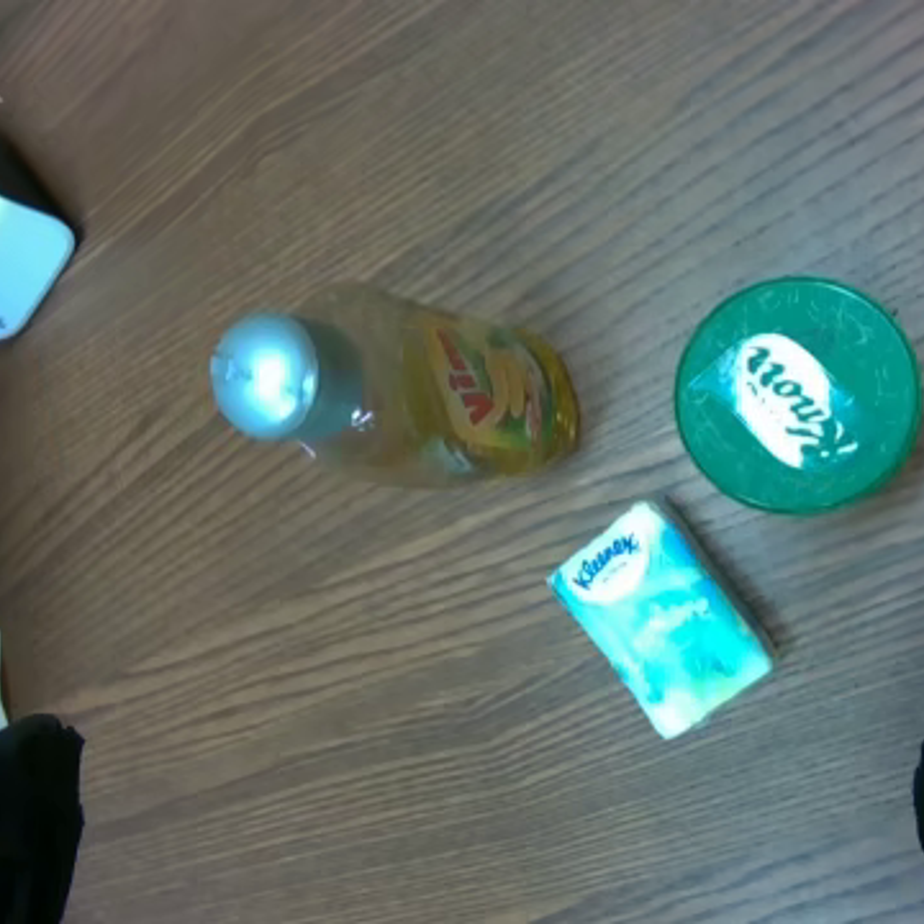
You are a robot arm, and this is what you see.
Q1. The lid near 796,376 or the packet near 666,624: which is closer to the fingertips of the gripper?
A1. The lid

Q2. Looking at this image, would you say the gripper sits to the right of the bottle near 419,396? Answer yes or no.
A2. Yes

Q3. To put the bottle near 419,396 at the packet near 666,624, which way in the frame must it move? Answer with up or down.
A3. Down

